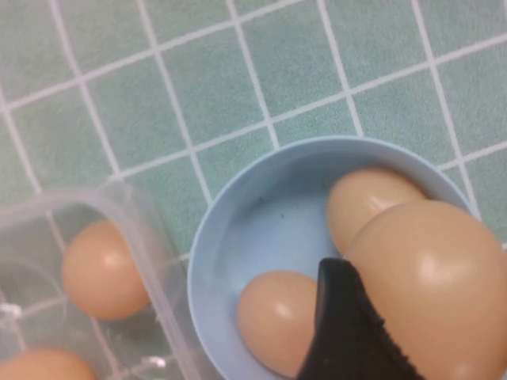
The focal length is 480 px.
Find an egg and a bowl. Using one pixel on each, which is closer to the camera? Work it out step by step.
Egg: at (103, 283), depth ≈ 21.6 cm
Bowl: at (263, 226), depth ≈ 24.9 cm
Depths: 21.6 < 24.9
Closer: egg
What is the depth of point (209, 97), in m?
0.25
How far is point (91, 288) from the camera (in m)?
0.22
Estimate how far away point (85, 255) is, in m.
0.22
